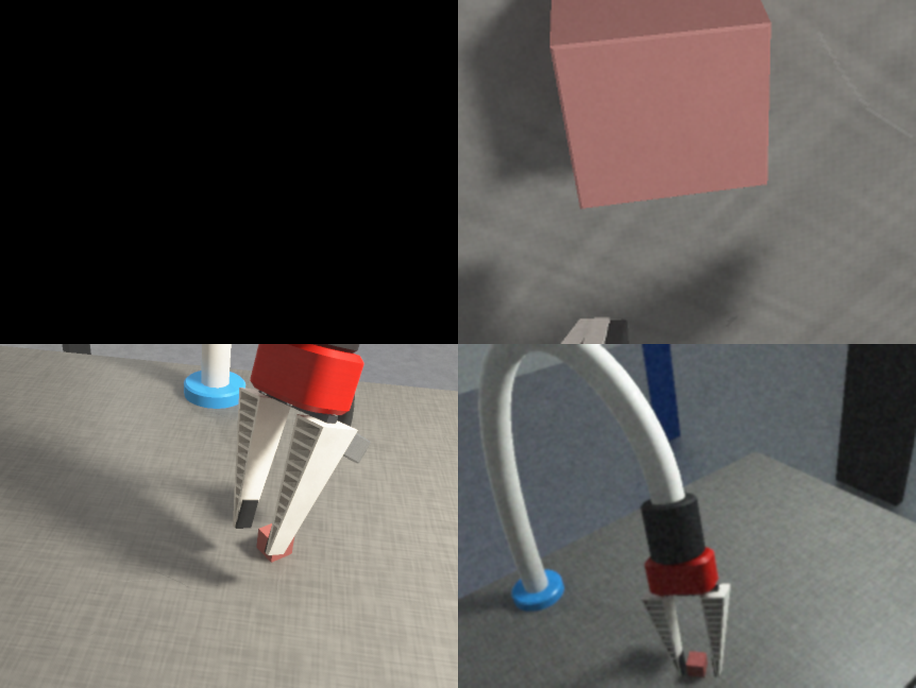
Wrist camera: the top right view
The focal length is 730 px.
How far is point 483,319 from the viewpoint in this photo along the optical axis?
14.8 centimetres

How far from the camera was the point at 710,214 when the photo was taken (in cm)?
13.8

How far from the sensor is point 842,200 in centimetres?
14.0

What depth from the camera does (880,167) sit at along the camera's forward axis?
135mm

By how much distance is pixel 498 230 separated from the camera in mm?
133

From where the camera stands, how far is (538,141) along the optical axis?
4.77 inches

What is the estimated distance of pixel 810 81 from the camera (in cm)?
12.0
